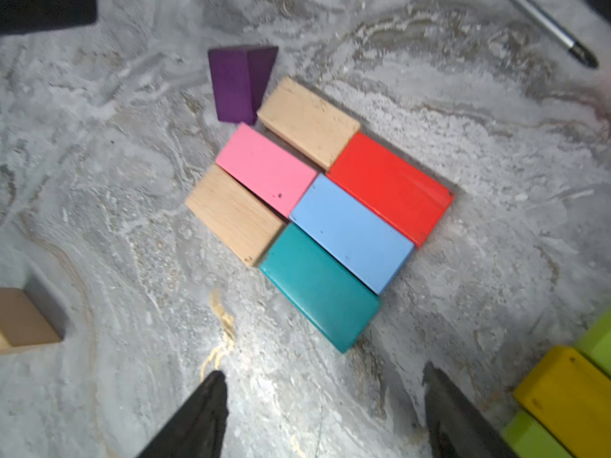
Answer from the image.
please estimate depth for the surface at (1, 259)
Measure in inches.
9.4

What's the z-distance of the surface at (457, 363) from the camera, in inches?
5.4

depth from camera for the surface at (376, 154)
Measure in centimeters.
15.5

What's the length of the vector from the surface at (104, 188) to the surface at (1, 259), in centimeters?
9.4

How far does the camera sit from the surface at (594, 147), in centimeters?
13.8

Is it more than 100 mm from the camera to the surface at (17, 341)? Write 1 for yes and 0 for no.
1

